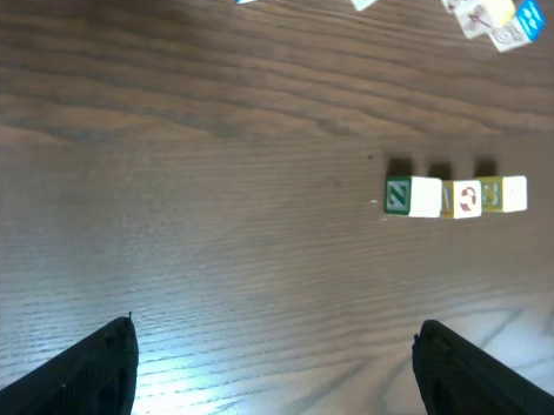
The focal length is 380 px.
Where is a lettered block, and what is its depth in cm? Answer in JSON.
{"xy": [505, 189], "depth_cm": 32.6}
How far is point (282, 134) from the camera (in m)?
0.272
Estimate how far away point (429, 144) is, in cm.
33.0
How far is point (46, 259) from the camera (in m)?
0.214
